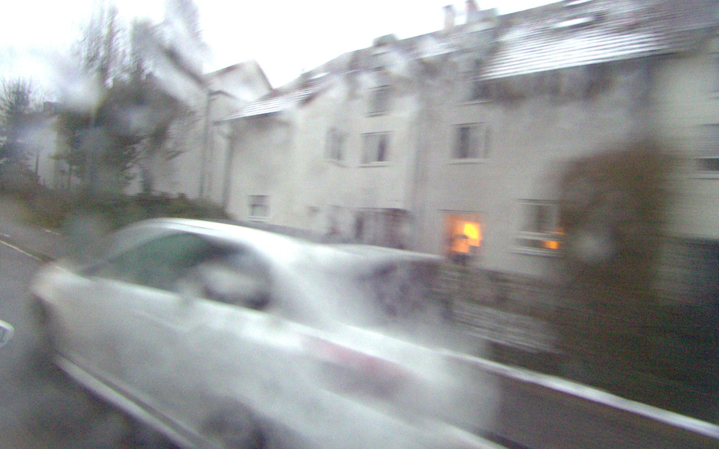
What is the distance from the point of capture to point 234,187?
13.5 m

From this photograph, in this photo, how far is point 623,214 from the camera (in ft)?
14.2

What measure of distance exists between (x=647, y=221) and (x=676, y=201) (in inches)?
13.0

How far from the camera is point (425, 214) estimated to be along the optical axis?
12748 mm

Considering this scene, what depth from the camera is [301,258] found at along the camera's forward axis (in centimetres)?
202

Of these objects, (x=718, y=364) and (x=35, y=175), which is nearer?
(x=718, y=364)

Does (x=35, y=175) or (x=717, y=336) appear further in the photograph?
(x=35, y=175)

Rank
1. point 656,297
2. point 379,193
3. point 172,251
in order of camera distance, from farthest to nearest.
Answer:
point 379,193, point 656,297, point 172,251

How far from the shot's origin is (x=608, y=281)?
15.8ft

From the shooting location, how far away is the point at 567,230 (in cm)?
475

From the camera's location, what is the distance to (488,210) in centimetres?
858

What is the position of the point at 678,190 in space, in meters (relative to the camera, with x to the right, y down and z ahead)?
(3.49, -0.47, 4.07)

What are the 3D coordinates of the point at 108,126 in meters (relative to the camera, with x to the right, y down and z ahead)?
(-9.76, -4.02, 14.28)

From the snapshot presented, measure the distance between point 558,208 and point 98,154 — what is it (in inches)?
642

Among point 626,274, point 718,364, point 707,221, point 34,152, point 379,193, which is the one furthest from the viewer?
point 34,152

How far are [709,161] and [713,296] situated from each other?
1.34 metres

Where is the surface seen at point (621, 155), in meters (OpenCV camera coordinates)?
(2.95, -0.86, 4.20)

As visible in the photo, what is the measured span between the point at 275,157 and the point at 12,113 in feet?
60.7

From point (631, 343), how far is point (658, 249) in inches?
45.4

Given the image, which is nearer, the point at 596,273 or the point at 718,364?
the point at 718,364

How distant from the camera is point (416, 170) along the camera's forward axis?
42.7ft

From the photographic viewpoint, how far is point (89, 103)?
1354 cm

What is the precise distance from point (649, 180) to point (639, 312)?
5.01 feet
